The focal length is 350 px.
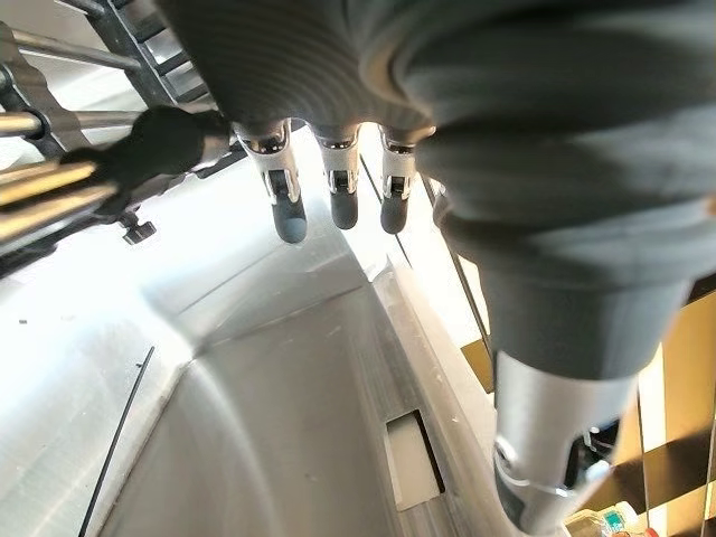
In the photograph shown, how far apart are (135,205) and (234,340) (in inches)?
13.03

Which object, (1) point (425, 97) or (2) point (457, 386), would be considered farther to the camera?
(2) point (457, 386)

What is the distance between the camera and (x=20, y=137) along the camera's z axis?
0.375 feet

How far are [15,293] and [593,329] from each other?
0.342 m

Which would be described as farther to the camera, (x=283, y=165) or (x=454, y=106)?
(x=283, y=165)

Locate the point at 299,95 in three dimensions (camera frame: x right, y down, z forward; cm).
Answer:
(-1.5, -4.3, 7.7)

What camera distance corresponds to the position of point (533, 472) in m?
0.075

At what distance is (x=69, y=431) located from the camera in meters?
0.246

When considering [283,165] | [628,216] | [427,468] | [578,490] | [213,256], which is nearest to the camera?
[628,216]

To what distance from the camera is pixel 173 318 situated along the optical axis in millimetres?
381

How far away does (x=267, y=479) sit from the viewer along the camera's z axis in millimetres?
212

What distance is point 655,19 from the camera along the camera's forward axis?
0.038m

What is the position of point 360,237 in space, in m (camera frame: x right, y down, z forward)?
(-0.005, -0.052, 0.356)

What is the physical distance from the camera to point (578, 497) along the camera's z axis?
0.076 meters

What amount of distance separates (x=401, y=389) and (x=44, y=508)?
9.03 inches

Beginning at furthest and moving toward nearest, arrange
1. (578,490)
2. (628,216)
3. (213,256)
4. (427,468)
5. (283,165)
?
(213,256)
(427,468)
(283,165)
(578,490)
(628,216)

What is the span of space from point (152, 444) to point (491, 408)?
0.915ft

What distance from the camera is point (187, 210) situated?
33.1 centimetres

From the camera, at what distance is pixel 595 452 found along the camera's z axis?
0.227ft

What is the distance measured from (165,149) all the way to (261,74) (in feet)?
0.082

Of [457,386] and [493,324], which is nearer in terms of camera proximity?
[493,324]

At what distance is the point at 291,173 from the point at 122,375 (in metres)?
0.277

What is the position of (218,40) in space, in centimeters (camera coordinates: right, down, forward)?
(-2.8, -4.7, 6.7)
